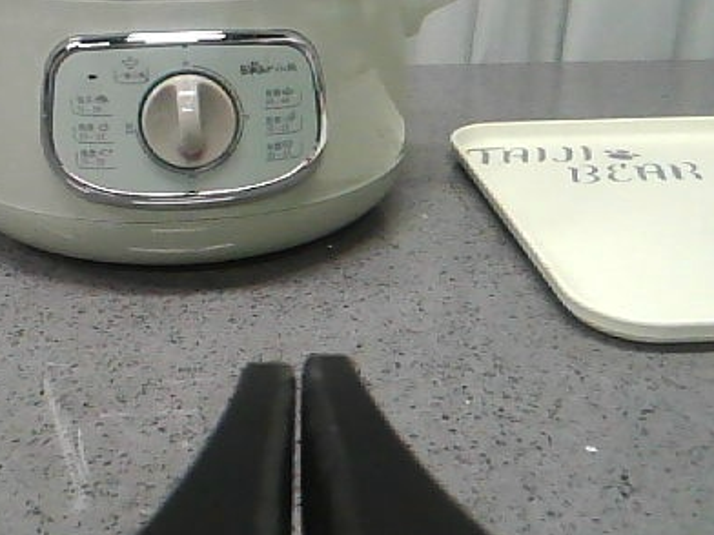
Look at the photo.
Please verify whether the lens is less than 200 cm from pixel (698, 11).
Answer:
yes
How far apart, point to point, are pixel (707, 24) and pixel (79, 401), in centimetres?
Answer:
around 73.9 cm
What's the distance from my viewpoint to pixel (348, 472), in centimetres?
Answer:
around 8.9 cm
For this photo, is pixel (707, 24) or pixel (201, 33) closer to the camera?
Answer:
pixel (201, 33)
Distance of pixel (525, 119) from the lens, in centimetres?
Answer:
around 66.8 cm
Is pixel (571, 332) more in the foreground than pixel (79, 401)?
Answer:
no
